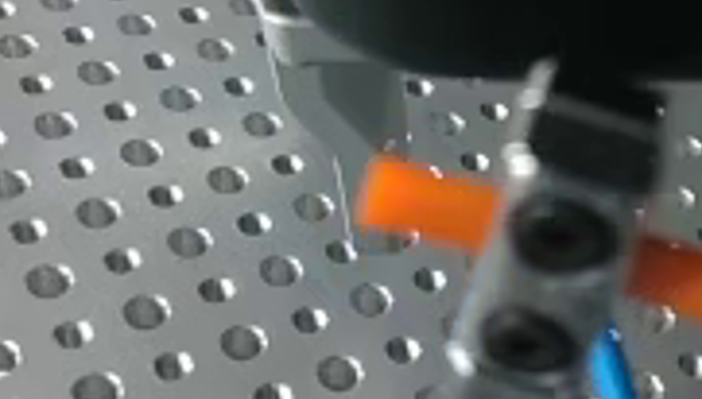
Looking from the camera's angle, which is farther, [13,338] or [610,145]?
[13,338]

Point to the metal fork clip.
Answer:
(541, 307)

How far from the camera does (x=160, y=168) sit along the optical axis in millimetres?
269

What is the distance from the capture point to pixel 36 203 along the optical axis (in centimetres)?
25.9

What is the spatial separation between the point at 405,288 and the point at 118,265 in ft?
0.194

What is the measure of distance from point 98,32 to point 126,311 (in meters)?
0.085

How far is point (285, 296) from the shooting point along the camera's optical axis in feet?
0.814

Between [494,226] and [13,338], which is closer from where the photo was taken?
[494,226]

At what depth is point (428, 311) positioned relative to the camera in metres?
0.249

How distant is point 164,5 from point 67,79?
0.036 meters

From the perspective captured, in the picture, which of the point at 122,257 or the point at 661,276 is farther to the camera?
the point at 122,257

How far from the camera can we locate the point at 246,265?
0.830ft

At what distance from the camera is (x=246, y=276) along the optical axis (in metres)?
0.251

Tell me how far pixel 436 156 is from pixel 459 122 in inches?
0.59

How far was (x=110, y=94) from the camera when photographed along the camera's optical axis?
28.4cm

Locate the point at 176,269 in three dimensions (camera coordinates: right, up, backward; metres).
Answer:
(-0.035, -0.014, -0.251)

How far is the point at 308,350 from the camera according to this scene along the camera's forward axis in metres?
0.240

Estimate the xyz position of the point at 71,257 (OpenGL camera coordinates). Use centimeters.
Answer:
(-5.6, -1.2, -25.0)
